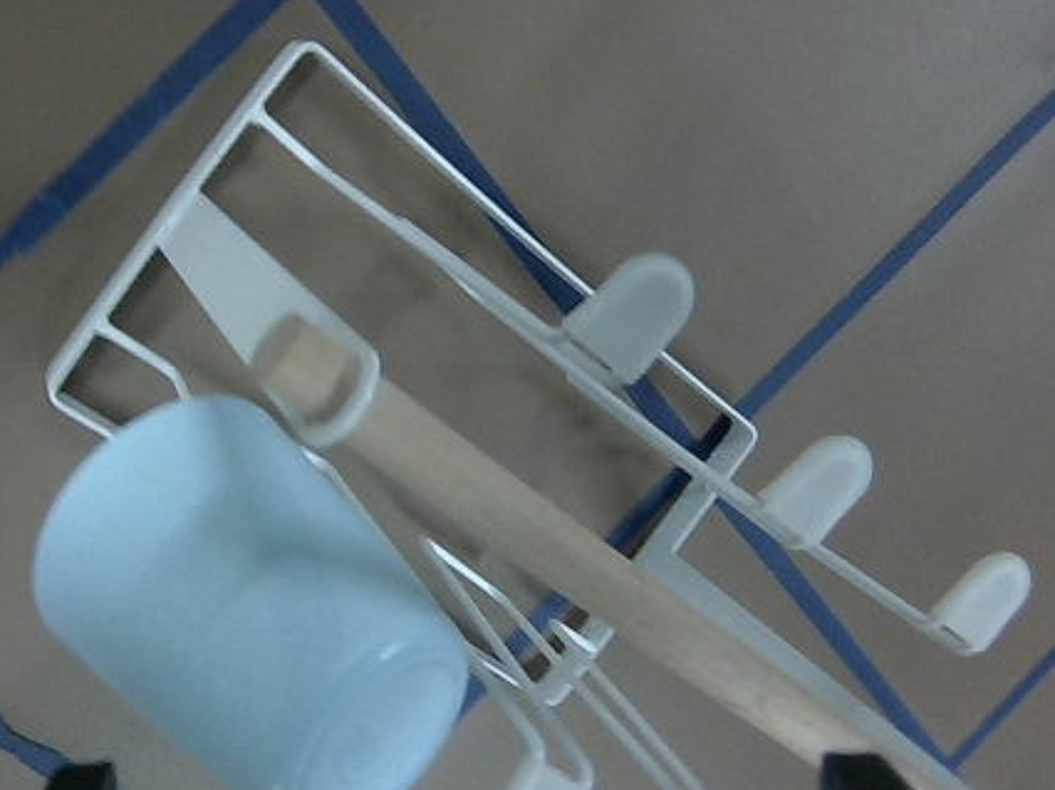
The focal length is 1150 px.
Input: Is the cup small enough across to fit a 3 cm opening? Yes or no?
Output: No.
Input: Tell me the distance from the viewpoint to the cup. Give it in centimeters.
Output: 22.4 cm.
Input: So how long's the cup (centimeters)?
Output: 9.5 cm.
